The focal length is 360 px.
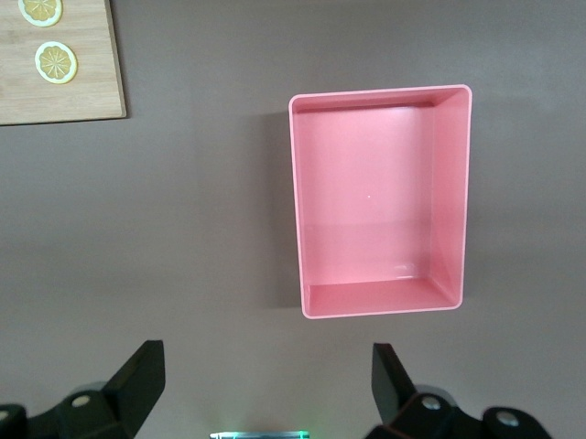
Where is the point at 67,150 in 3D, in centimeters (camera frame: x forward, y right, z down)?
(56.3, -36.6, -11.3)

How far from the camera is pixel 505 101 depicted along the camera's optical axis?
0.554 metres

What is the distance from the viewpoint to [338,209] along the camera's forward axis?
1.937ft

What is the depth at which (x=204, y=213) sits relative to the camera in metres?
0.590

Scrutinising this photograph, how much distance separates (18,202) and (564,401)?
1.057 m

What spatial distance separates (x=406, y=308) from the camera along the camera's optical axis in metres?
0.530

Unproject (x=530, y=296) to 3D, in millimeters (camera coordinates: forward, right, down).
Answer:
(632, 423, 137)

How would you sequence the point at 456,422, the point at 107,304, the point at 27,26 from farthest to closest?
the point at 107,304
the point at 27,26
the point at 456,422

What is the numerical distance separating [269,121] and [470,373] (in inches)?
23.33

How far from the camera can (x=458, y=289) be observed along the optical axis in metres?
0.531

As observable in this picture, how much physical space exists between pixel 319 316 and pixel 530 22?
0.545m

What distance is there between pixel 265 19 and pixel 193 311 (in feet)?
1.619

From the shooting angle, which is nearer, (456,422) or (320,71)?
(456,422)

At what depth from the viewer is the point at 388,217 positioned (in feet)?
1.948

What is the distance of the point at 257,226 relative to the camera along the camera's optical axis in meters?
0.596

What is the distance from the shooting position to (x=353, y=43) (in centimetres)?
53.3

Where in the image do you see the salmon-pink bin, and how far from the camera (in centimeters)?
[384, 91], 46.3 centimeters

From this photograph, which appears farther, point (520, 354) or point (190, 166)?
point (520, 354)
